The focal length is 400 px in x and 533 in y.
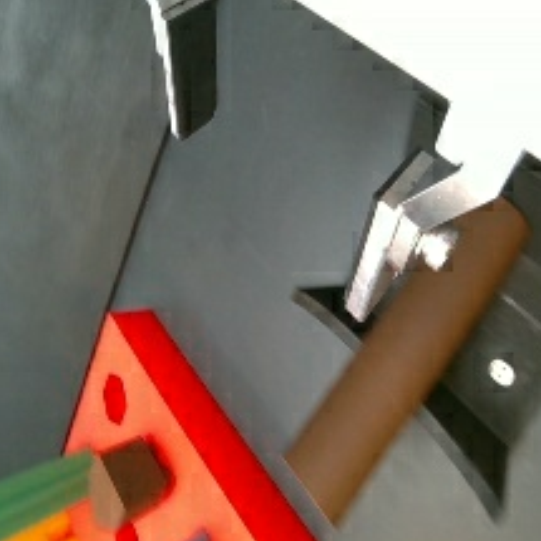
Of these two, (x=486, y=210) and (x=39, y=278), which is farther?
(x=39, y=278)

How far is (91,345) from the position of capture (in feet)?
1.437

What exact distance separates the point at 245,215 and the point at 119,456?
173mm

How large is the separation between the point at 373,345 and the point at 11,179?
0.354 metres

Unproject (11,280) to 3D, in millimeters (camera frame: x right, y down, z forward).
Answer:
(-272, 8, 393)

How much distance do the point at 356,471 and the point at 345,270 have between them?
12.8 centimetres

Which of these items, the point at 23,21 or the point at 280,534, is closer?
the point at 280,534

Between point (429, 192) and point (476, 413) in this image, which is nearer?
point (429, 192)

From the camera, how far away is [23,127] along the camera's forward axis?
0.347 metres

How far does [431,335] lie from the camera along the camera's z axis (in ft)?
0.628

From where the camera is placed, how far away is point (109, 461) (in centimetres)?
27.9

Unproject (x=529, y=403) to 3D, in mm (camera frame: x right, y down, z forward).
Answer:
(140, 54, 221)

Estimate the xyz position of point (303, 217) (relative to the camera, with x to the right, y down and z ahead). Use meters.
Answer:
(0.024, -0.030, 0.303)

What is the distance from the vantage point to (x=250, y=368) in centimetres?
32.8

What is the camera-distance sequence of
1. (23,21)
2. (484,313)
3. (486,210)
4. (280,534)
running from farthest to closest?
(23,21), (280,534), (484,313), (486,210)

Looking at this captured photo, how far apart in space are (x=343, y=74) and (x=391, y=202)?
7.92 inches

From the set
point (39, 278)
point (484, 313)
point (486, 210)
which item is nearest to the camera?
point (486, 210)

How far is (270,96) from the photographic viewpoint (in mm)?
318

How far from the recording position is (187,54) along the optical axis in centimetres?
15.8

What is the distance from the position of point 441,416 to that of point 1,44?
395 millimetres

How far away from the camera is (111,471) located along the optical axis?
0.276 m

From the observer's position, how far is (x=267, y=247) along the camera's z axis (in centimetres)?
31.9

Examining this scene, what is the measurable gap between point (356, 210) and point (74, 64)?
0.263 meters
